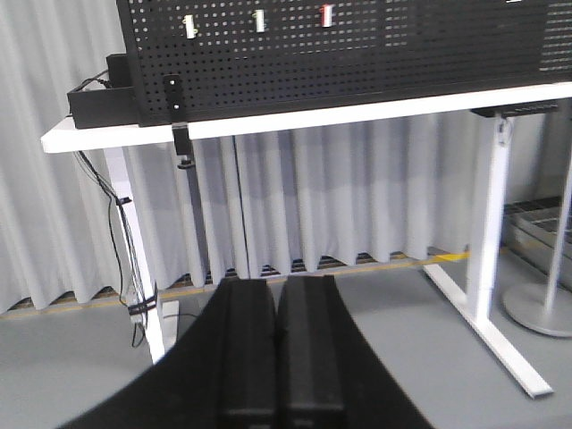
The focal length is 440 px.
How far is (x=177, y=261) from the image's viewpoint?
1.800m

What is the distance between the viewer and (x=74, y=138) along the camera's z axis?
0.843 metres

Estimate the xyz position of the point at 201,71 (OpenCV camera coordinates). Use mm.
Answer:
(-141, -235, 840)

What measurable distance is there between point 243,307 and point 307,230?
1663mm

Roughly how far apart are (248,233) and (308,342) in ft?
5.364

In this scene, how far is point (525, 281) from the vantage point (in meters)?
1.726

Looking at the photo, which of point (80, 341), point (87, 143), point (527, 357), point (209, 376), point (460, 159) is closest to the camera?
point (209, 376)

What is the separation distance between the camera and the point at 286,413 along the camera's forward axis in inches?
2.91

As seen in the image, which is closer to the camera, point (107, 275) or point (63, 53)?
point (63, 53)

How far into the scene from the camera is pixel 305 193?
1.701m

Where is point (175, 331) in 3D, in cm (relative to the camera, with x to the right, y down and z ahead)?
(-35.3, 47.8, 155.9)

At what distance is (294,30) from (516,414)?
3.707 ft

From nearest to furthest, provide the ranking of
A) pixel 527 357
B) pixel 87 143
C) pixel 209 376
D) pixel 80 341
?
pixel 209 376, pixel 87 143, pixel 527 357, pixel 80 341

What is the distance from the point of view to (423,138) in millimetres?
1688

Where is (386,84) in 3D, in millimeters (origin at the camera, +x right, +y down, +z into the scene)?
(225, -226, 903)

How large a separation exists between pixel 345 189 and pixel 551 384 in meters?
0.894

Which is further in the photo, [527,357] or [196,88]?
[527,357]

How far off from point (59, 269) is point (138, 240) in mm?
749

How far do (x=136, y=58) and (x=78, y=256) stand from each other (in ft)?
3.640

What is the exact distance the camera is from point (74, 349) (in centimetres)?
152.9

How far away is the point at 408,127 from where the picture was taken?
66.66 inches

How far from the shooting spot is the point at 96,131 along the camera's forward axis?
0.868 metres

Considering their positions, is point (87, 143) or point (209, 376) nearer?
point (209, 376)
